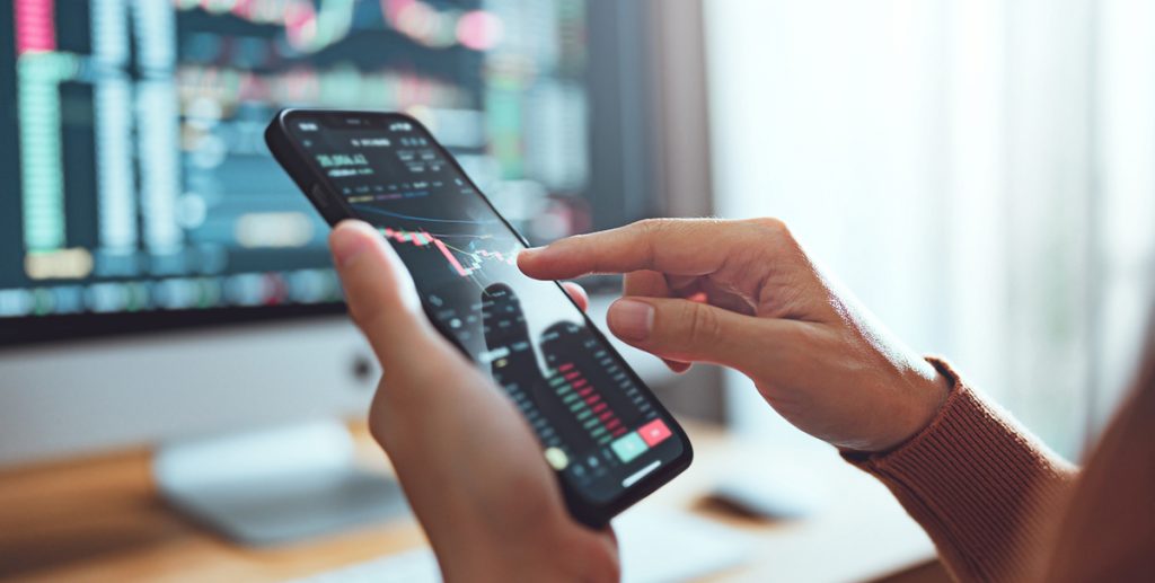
Quick one: point (567, 27) or point (479, 480), which is farther out from the camera? point (567, 27)
How far is point (142, 347) from where the picture was taken? (in m) Number only. 0.789
For this photo, is the monitor stand near (275, 483) or point (854, 349) closer to the camera? point (854, 349)
Tell me the distance between point (479, 480) and the monitor stand near (275, 483). (in m) Number only. 0.480
